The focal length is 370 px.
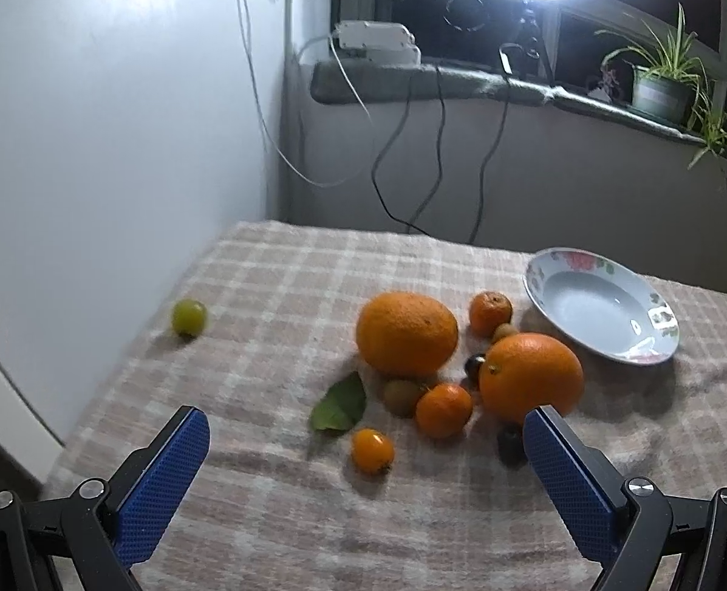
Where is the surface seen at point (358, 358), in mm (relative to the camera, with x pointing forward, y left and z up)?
(289, 4, -49)

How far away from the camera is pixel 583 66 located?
3.329 feet

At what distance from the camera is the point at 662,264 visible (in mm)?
677

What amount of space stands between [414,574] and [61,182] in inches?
13.55

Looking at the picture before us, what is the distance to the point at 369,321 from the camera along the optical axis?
10.17 inches

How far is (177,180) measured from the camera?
1.163 feet

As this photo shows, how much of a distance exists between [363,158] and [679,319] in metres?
0.575

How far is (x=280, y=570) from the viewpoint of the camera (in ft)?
0.514

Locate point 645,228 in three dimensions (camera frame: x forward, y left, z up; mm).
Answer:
(637, -616, 150)

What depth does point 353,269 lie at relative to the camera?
15.28 inches

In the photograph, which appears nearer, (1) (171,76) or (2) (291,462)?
(2) (291,462)

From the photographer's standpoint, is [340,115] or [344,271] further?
[340,115]

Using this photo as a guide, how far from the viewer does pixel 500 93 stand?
0.547m

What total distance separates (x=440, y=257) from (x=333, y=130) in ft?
1.224

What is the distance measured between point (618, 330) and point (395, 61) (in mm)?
567

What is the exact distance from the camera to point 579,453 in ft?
0.244

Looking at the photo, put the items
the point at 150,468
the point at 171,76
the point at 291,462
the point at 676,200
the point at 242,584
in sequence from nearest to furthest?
the point at 150,468
the point at 242,584
the point at 291,462
the point at 171,76
the point at 676,200
